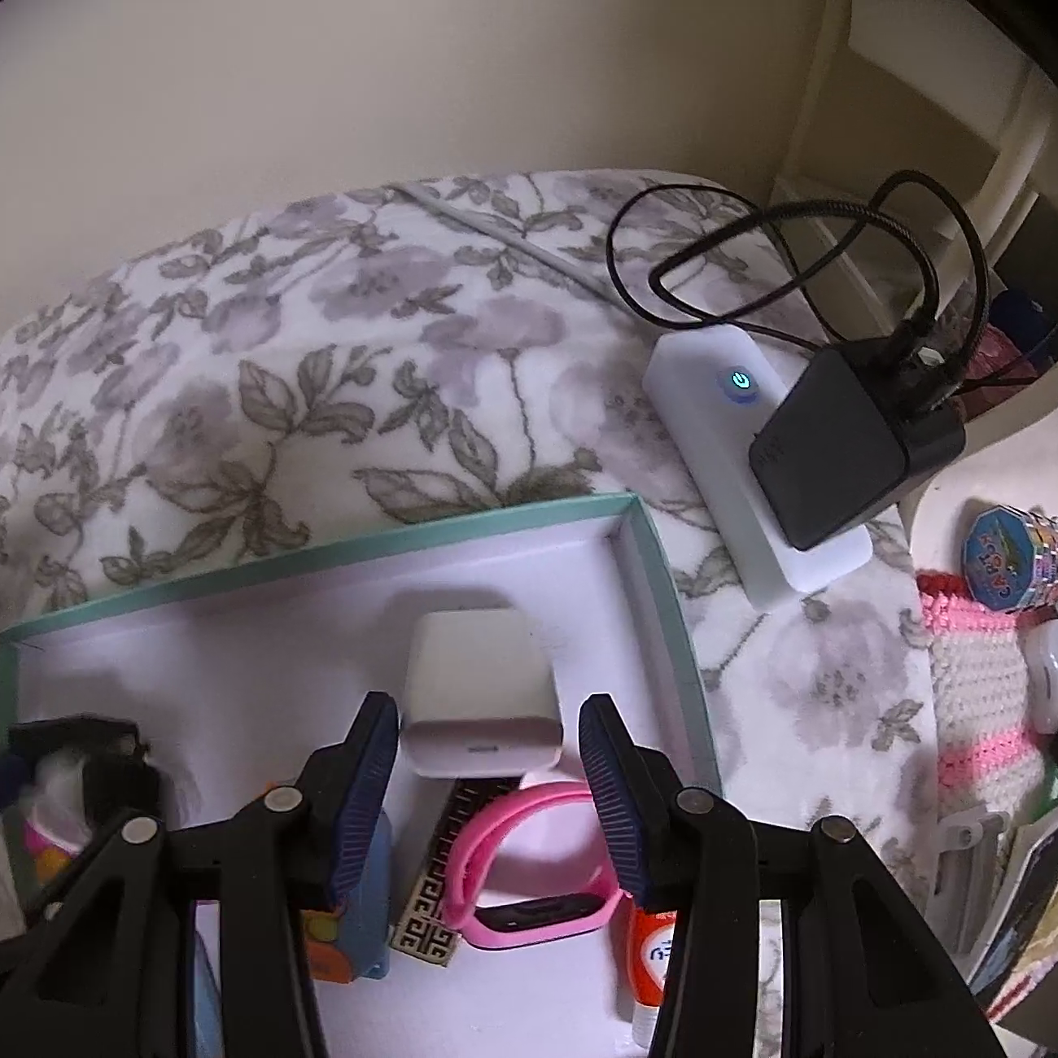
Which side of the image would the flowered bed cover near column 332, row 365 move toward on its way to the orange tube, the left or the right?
right
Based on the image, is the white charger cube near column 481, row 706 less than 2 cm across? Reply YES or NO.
NO
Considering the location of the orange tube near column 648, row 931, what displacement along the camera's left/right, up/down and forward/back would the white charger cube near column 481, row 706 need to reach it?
right: 5.2 cm, down: 8.0 cm, forward: 0.5 cm
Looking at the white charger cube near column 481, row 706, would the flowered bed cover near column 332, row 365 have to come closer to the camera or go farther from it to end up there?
closer
